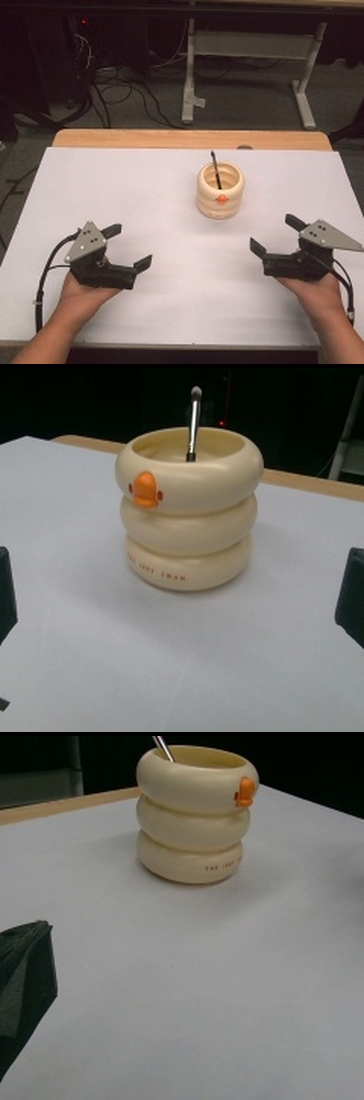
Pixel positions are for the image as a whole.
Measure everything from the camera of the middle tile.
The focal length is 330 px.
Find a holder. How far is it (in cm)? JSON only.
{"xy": [189, 508], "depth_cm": 20.3}
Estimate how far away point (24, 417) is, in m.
1.348
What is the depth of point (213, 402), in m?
1.891
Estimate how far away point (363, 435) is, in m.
1.387
